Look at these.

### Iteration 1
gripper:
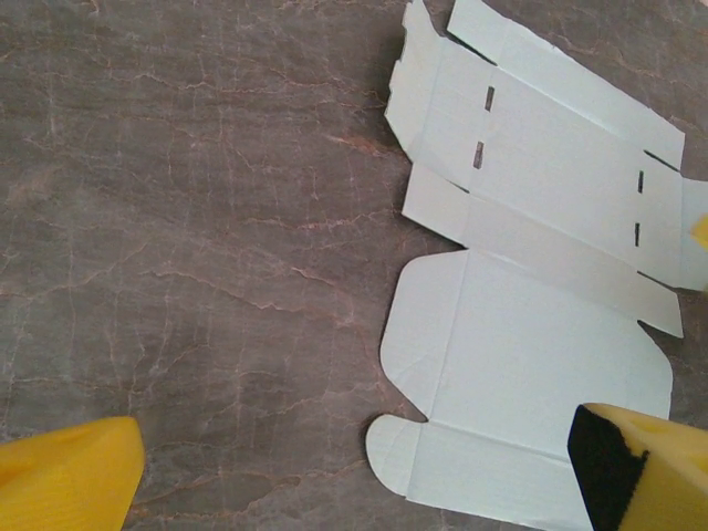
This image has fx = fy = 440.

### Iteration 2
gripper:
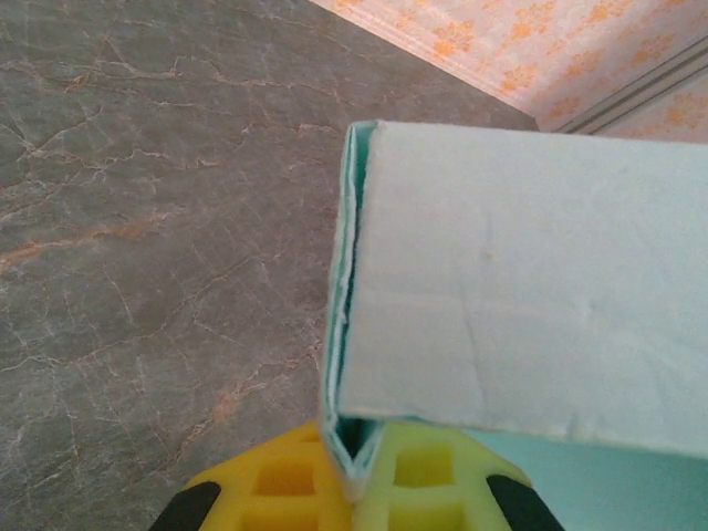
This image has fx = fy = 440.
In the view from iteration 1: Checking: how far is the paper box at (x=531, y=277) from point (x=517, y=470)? ~0.116 metres
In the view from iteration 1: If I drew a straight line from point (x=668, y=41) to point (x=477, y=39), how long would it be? ~0.218 metres
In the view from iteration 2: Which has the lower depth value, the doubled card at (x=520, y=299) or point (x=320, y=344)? The doubled card at (x=520, y=299)
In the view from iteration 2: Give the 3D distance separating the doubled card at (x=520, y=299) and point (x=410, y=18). ~0.476 metres
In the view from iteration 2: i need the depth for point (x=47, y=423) ~0.168 metres
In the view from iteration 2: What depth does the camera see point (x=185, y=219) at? ~0.238 metres
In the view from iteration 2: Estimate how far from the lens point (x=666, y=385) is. ~0.045 metres
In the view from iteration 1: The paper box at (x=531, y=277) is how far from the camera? ~0.278 metres
